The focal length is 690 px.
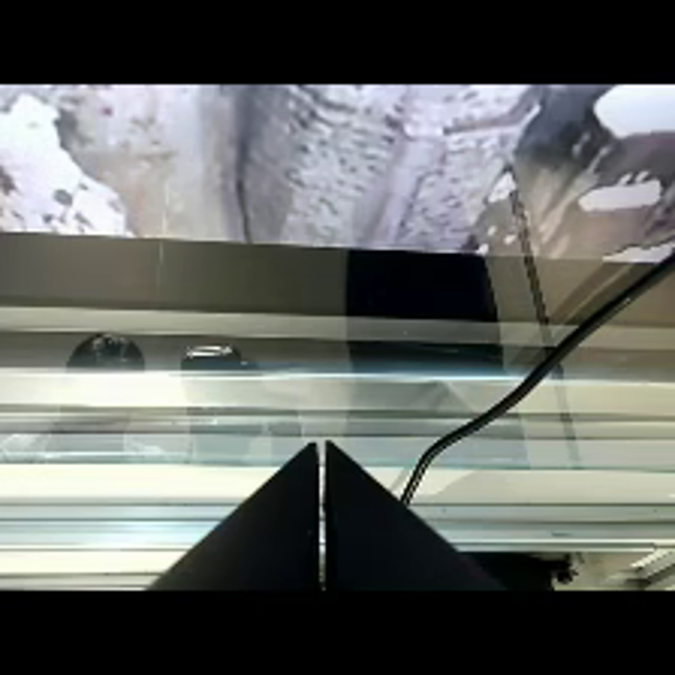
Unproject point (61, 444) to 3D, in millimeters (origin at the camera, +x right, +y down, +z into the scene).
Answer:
(-180, 54, 539)

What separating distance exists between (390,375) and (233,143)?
36.1 cm

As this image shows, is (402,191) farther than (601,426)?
No

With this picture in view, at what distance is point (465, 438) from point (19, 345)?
35.9 cm

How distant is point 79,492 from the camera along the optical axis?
1.835ft

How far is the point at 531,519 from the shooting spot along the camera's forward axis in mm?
610

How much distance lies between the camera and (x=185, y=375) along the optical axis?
1.784 feet

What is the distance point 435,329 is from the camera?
0.57m

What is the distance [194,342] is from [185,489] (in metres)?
0.12

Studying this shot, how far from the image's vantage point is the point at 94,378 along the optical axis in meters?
0.53

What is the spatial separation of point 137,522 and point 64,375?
0.455 ft

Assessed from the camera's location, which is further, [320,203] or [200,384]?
[200,384]

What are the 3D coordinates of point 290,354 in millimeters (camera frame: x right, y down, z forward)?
(-2, -17, 558)

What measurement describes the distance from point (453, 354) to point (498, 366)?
3.8 centimetres

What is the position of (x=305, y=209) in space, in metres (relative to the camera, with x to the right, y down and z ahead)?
(0.004, -0.058, 0.242)

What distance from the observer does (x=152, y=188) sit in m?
0.24

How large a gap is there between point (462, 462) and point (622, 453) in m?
0.14

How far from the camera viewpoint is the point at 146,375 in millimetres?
539

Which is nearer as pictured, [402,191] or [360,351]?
[402,191]

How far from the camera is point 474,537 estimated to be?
618 millimetres

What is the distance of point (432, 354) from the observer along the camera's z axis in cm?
57.7
